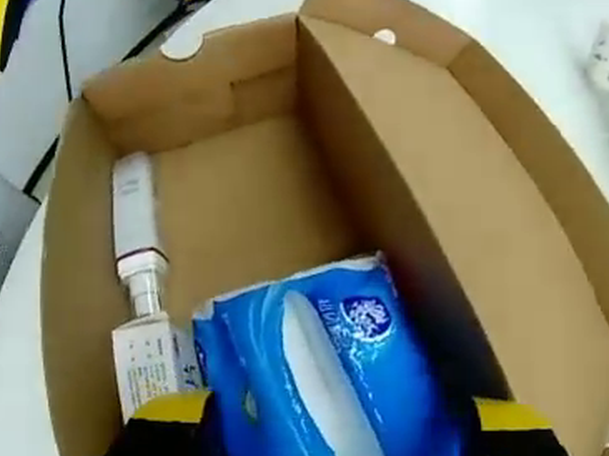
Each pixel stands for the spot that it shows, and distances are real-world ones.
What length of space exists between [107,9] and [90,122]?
1.764 m

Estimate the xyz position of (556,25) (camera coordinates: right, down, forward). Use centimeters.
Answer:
(39.2, -33.2, 38.6)

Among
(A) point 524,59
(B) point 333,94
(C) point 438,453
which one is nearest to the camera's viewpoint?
(C) point 438,453

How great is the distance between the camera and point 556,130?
19.1 cm

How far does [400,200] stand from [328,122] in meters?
0.084

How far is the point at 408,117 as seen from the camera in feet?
0.536

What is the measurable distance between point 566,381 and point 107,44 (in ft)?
6.706

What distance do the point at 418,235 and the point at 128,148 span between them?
21.1cm

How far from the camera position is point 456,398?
11.7 centimetres

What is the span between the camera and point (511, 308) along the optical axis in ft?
0.368

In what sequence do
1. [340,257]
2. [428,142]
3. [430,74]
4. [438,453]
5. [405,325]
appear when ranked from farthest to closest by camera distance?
1. [430,74]
2. [340,257]
3. [428,142]
4. [405,325]
5. [438,453]

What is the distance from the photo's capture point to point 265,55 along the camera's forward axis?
0.689ft

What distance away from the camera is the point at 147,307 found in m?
0.174

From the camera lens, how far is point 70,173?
0.518 ft

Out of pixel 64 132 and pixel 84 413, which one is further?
pixel 64 132

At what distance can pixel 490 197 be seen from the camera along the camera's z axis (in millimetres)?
156

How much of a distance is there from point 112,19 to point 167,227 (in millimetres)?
1841

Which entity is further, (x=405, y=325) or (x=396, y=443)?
(x=405, y=325)

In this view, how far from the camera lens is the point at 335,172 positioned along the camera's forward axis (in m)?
0.216

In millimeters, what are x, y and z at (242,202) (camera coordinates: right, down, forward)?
(-41, -17, 228)

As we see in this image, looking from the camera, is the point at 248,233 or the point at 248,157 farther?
the point at 248,157

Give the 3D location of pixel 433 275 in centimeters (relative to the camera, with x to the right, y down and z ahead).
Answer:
(4.7, 1.8, 12.3)

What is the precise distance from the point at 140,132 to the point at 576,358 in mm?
292
